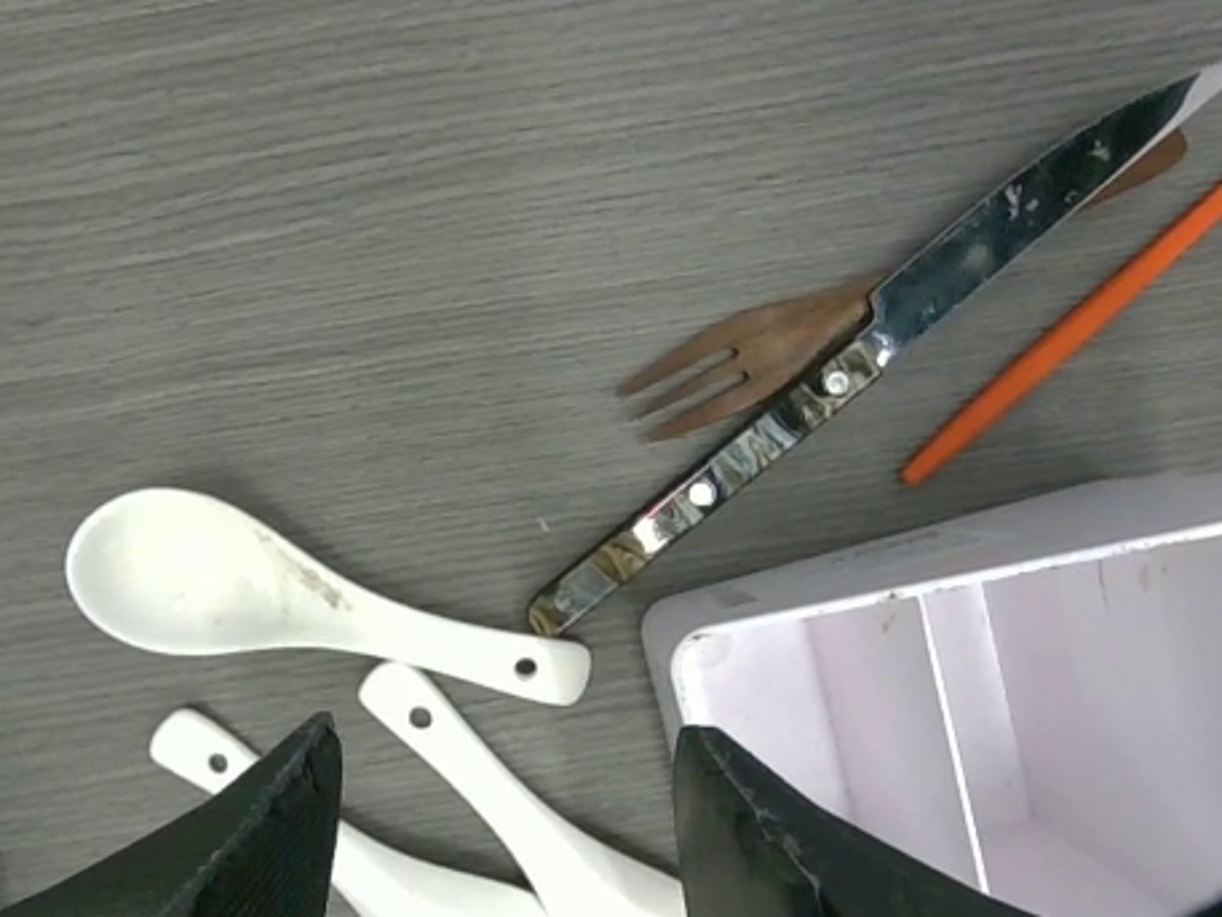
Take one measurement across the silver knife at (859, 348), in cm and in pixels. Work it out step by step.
Actual size ~ 21.8 cm
Endpoints: (533, 623), (1174, 84)
Size in the image = sqrt((1174 - 533)**2 + (623 - 84)**2) = 837 px
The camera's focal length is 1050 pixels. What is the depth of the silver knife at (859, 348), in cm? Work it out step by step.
Depth = focal length * actual size / size in the image = 1050 * 21.8 / 837 = 27.3 cm
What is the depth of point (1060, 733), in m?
0.269
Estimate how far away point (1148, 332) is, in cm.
28.6
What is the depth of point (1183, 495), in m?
0.218
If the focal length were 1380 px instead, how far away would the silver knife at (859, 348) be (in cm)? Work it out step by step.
Depth = focal length * actual size / size in the image = 1380 * 21.8 / 837 = 35.9 cm
